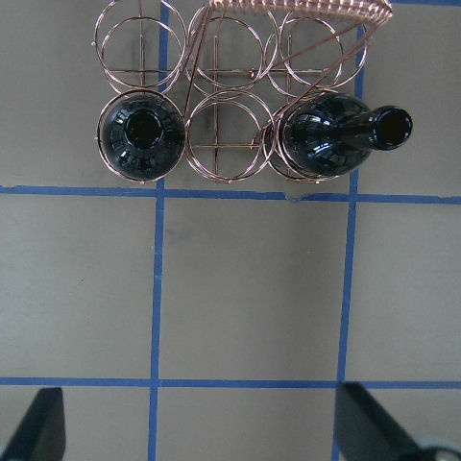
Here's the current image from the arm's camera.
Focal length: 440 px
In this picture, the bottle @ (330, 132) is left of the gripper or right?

right

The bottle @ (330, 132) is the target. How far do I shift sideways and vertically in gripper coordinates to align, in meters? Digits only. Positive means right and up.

[0.121, 0.119]

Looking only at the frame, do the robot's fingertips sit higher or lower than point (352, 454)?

higher

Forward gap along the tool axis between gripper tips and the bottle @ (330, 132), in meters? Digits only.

0.206

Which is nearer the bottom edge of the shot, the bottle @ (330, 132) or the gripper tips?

the gripper tips

